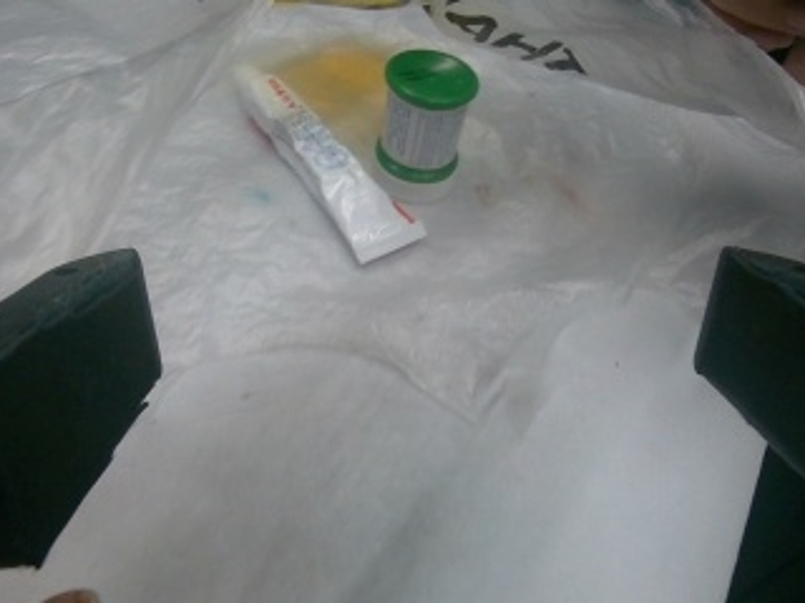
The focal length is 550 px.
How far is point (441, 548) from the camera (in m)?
0.166
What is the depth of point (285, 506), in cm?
16.6
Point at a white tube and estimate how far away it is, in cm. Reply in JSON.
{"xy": [378, 227], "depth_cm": 23.4}
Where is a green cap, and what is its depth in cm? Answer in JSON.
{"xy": [431, 79], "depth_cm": 22.7}
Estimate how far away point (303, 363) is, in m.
0.197
